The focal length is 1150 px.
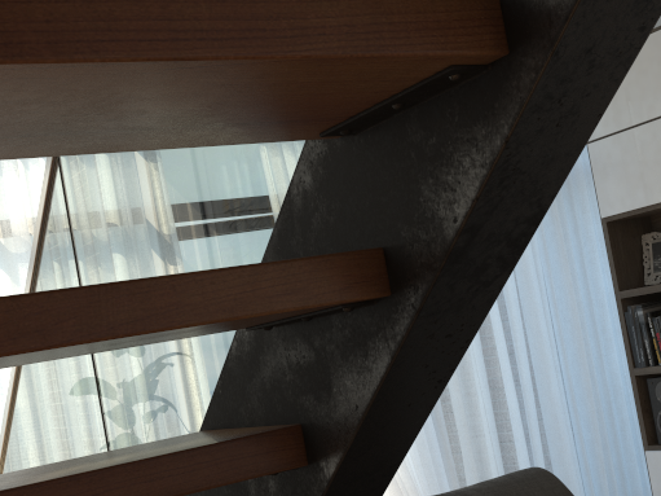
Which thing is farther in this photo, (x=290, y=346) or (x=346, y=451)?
(x=290, y=346)

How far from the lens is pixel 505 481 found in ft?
12.4

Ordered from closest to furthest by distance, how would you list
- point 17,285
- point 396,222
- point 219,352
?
point 396,222 → point 219,352 → point 17,285

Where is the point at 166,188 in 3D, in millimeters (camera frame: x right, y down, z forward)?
(-246, -89, 1771)

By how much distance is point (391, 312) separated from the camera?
1.17 meters

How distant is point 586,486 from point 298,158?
16.0 feet

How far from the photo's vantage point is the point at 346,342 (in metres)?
1.26

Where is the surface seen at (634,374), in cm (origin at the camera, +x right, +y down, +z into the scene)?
(152, 64, 563)

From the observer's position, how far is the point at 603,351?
6.01 meters

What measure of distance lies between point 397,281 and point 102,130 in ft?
1.08

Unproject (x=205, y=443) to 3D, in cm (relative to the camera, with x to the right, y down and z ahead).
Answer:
(-14, 23, 134)

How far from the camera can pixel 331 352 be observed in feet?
4.22

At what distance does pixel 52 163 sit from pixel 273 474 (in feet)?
3.44

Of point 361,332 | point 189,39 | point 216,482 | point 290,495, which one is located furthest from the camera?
point 290,495

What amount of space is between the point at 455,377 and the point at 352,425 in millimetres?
4310

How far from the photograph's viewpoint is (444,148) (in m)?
1.06

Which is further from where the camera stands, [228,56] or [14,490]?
[14,490]

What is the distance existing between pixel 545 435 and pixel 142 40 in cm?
530

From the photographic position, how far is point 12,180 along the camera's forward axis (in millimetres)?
4670

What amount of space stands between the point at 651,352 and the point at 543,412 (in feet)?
2.16

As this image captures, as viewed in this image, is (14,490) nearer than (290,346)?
Yes

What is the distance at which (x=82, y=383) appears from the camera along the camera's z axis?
226 centimetres

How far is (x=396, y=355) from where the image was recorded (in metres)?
1.17
